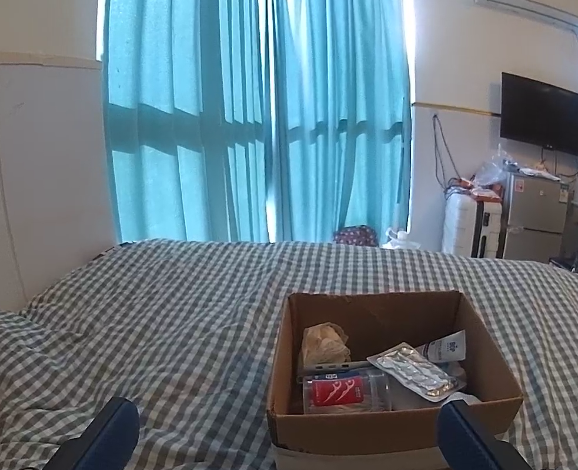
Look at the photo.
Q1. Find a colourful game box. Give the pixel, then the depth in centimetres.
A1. Not in view

Q2. Relative to the camera, is the silver blister pack nearer than the point at (x=291, y=214)?
A2. Yes

Q3. Estimate how far the point at (x=4, y=287) lies from the point at (x=0, y=161) in the physical scene.
A3. ~24.0 cm

Q4. How far is the point at (x=519, y=53) from me, looking through this camera?
A4. ~179.7 cm

Q5. Is an open cardboard box visible?
A5. Yes

